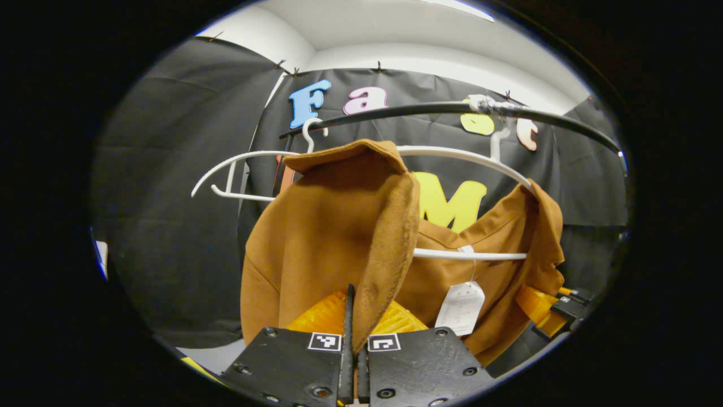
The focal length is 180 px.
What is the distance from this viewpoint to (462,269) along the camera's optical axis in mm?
145

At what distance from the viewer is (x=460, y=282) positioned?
0.465 feet

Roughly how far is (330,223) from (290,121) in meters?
1.01

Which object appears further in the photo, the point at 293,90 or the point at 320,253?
the point at 293,90

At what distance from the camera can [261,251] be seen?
112mm

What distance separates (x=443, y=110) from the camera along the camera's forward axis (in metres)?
0.16

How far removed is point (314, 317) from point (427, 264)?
0.338ft

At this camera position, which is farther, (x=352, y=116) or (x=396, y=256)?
(x=352, y=116)

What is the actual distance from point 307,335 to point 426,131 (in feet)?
2.70

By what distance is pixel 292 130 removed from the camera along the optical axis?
14.35 inches

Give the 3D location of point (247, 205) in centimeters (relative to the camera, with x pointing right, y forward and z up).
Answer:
(-61.3, 83.8, 0.5)

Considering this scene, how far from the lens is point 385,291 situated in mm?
77

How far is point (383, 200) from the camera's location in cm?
10.0

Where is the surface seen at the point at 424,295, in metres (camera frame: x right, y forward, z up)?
(0.060, 0.142, -0.095)

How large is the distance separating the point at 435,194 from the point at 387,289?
2.101 feet

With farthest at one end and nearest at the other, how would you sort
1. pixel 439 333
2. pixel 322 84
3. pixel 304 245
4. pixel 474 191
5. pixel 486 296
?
pixel 322 84 → pixel 474 191 → pixel 486 296 → pixel 304 245 → pixel 439 333

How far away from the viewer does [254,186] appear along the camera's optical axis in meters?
0.84
